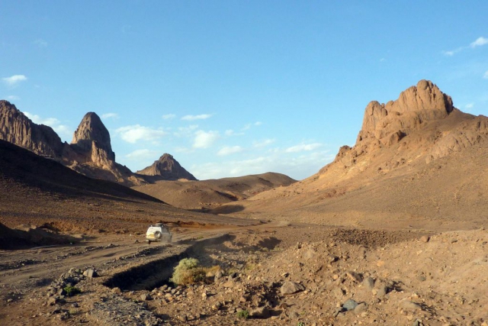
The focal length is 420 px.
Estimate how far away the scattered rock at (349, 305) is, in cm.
881.2
